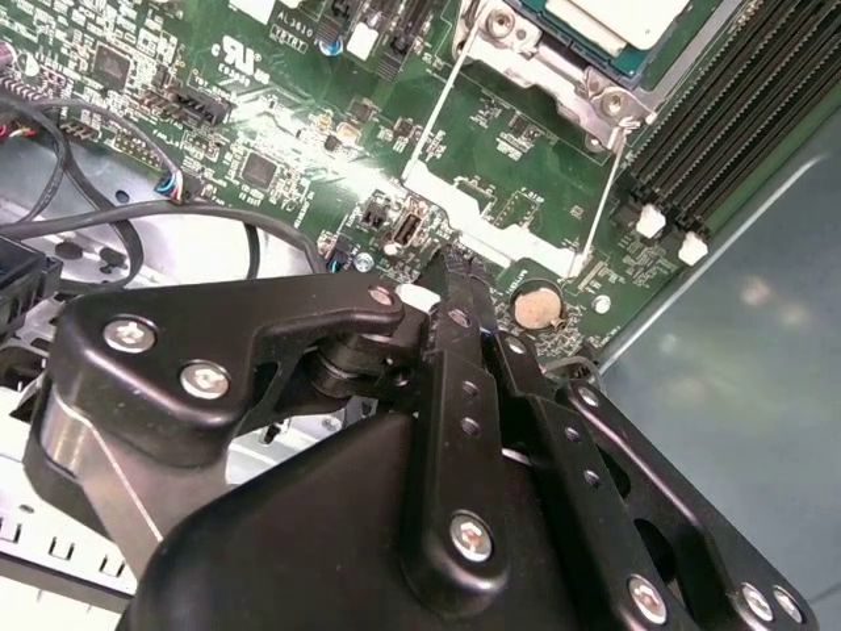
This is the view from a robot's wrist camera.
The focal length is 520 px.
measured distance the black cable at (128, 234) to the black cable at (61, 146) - 3.7 cm
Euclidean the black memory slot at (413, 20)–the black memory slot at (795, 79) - 12.7 cm
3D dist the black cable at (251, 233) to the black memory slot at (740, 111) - 18.5 cm
